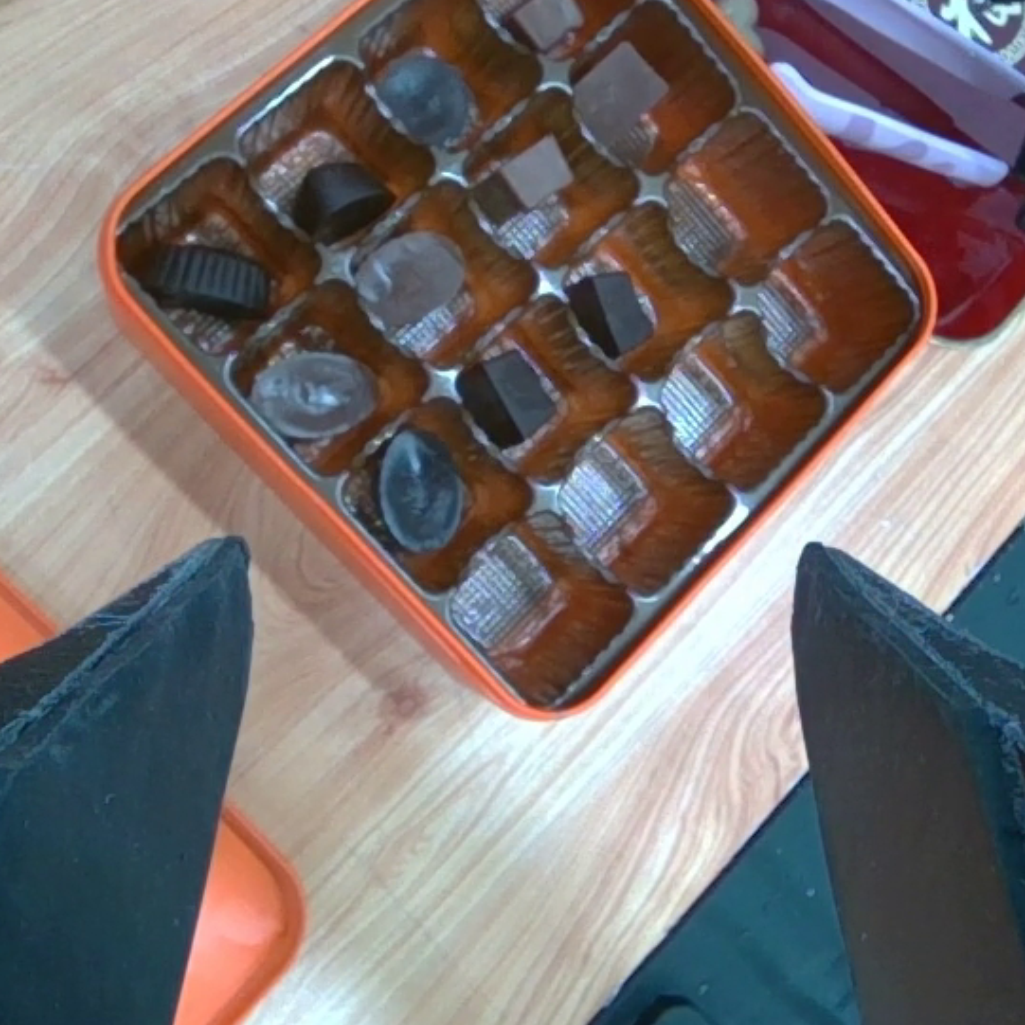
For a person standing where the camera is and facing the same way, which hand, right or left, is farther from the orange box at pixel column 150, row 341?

right

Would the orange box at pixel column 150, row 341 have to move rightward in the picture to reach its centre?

yes

